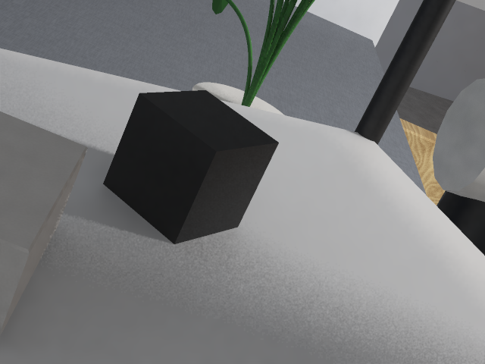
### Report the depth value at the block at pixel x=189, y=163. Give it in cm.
35.8 centimeters

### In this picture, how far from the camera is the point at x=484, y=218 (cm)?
70.0 centimeters

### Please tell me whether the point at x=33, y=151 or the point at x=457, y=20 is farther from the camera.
the point at x=457, y=20

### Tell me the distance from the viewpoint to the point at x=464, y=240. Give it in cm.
51.1 centimeters

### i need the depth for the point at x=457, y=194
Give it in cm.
70.8 centimeters

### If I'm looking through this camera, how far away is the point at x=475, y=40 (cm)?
443.9 centimeters

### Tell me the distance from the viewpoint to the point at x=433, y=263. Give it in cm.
46.3 centimeters

